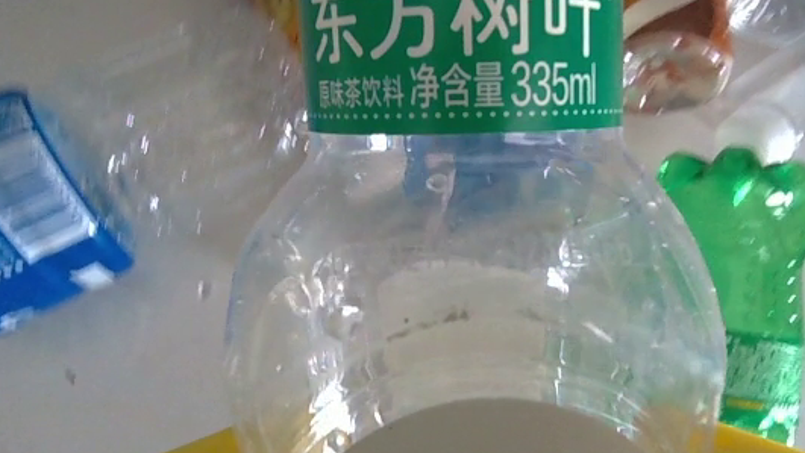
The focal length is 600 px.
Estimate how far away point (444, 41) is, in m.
0.075
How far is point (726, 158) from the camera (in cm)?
21.7
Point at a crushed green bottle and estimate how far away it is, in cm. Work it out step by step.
Location: (749, 212)
Endpoints: (729, 148), (798, 411)
Apparent span = √((798 − 729)² + (411 − 148)²) = 272 px
True span ≈ 9.5 cm
Distance = focal length × true span ÷ apparent span = 600 × 9.5 ÷ 272 = 21.0 cm
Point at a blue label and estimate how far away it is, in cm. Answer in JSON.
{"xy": [55, 250], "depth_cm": 16.2}
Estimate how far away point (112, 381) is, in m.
0.203
